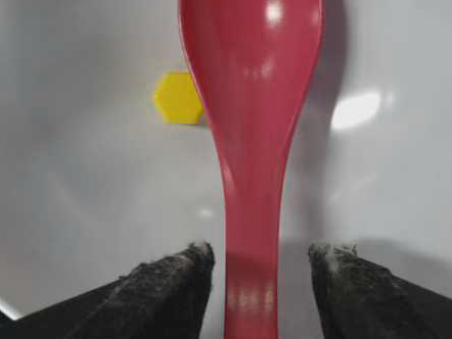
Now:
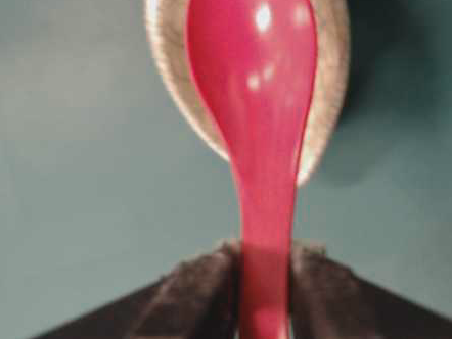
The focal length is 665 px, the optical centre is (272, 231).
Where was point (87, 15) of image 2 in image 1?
out of view
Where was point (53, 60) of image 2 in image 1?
out of view
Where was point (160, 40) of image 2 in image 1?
out of view
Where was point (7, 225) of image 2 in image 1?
out of view
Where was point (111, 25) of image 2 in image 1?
out of view
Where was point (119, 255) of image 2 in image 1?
out of view
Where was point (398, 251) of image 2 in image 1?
out of view
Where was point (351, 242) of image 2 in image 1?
out of view
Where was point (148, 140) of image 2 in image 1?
out of view
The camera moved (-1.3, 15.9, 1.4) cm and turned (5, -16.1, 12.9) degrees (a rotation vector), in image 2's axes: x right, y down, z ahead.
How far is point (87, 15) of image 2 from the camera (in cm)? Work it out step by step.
Same point in image 1: out of view, so can't triangulate
Estimated depth ≈ 23.8 cm
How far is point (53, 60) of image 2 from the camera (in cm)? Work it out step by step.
Same point in image 1: out of view, so can't triangulate
Estimated depth ≈ 24.5 cm
